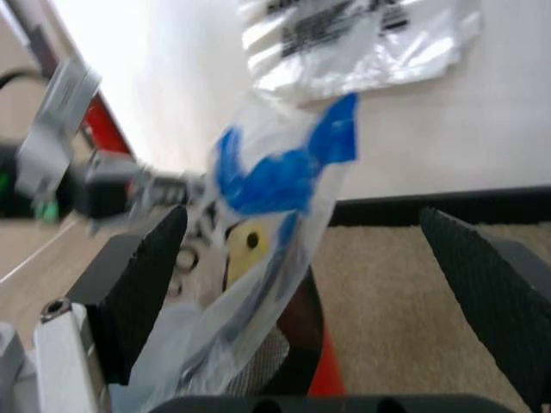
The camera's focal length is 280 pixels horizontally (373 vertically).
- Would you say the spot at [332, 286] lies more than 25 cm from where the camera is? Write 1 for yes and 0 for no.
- 1
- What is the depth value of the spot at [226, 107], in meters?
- 0.622 m, roughly.
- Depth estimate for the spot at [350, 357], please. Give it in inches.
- Around 16.4 in.
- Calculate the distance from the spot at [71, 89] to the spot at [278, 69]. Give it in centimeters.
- The distance is about 32.8 cm.
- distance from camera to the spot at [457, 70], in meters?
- Roughly 0.376 m from the viewpoint.
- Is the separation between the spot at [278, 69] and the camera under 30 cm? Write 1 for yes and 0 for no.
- 0
